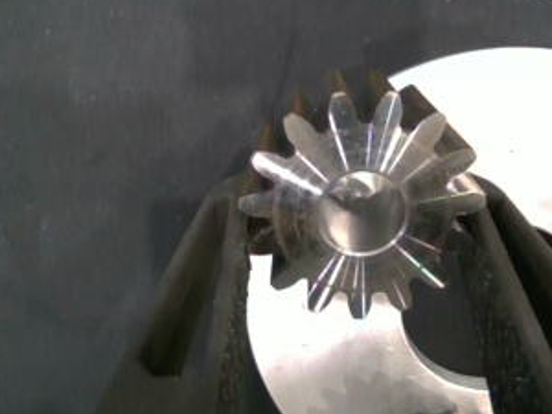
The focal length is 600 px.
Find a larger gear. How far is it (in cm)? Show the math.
Position in the image: (356, 225)
Edges: (278, 246), (469, 151)
Apparent span = √((469 - 278)² + (246 - 151)²) = 213 px
Real span ≈ 3.7 cm
Depth = focal length × real span / apparent span = 600 × 3.7 / 213 = 10.4 cm
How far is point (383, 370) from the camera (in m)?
0.171
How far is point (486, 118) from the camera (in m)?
0.147
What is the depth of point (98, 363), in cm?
18.6
